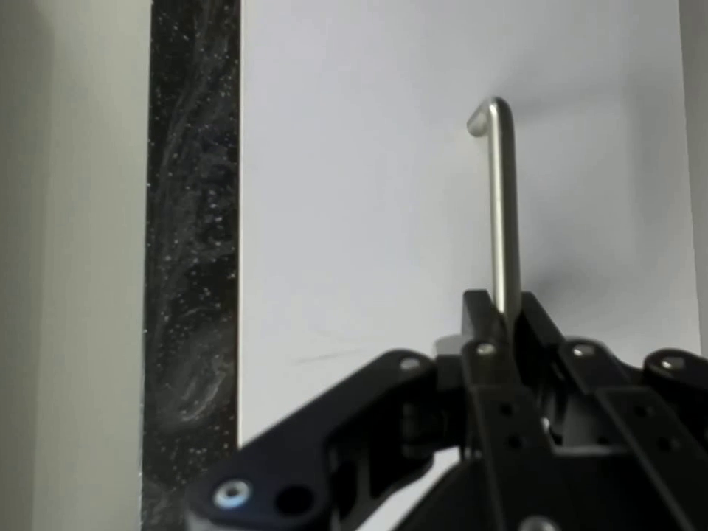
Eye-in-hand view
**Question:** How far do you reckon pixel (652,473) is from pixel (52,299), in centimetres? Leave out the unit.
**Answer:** 89.4

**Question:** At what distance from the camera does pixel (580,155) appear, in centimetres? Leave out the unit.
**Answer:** 18.3

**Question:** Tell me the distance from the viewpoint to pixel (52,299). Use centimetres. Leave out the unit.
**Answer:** 83.1

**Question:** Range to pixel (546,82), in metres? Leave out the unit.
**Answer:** 0.188

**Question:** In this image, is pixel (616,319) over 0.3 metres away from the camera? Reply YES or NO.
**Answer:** NO

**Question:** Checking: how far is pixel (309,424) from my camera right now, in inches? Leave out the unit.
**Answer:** 4.0

